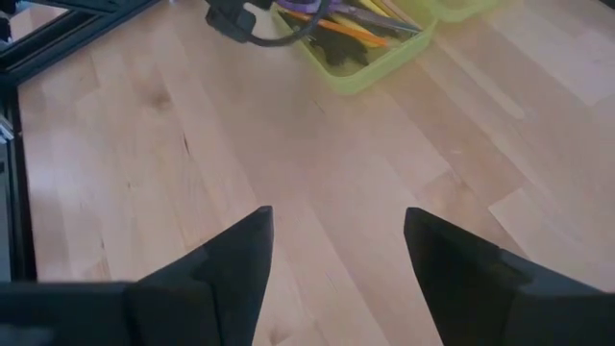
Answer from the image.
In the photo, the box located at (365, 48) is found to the right of the gripper.
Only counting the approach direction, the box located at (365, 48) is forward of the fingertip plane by 31.5 cm.
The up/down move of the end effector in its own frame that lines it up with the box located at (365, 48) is 6.3 cm up.
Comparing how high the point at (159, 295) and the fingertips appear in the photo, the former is lower.
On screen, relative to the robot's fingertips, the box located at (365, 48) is higher.
